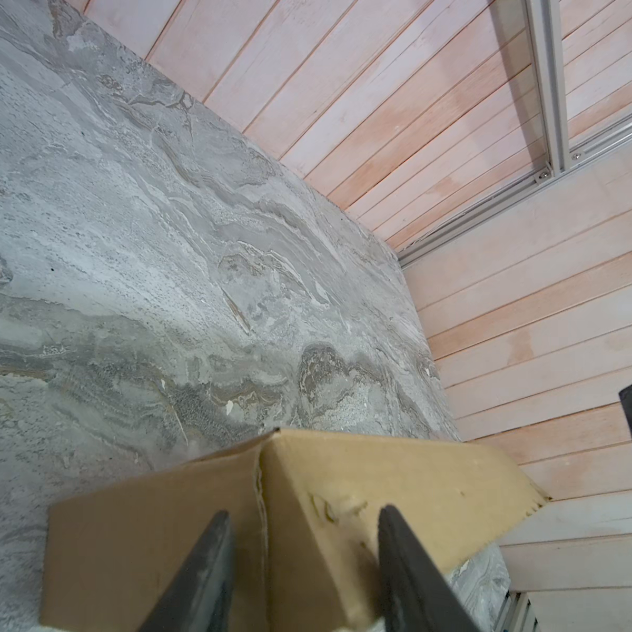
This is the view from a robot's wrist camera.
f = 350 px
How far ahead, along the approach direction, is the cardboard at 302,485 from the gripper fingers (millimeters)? 6 millimeters
